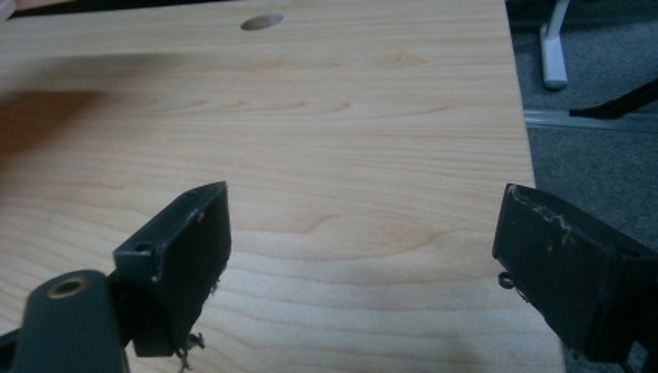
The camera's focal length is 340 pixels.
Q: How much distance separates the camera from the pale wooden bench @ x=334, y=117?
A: About 22.6 cm
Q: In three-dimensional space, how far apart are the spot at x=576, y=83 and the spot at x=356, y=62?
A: About 118.7 cm
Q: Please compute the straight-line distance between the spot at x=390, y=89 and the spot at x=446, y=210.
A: About 11.4 cm
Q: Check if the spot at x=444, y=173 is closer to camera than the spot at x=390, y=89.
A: Yes
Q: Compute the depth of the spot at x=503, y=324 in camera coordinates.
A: About 12.0 cm
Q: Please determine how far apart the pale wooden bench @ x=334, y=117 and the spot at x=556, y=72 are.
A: About 121.1 cm
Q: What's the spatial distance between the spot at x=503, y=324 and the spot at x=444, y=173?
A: About 7.9 cm
